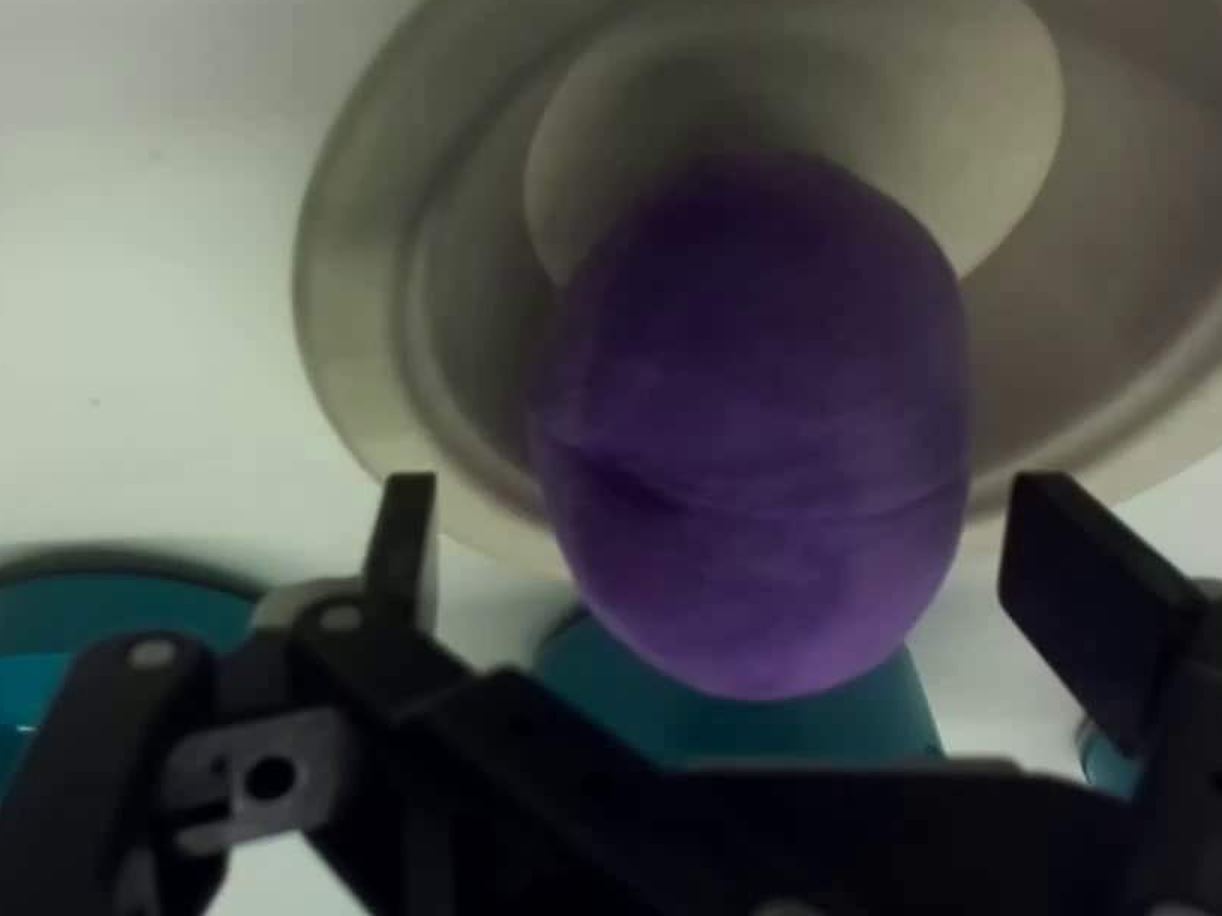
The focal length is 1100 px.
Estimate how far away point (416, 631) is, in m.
0.115
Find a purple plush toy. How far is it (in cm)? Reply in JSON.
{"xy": [753, 381], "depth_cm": 14.3}
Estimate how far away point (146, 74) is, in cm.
17.0
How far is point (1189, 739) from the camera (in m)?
0.091
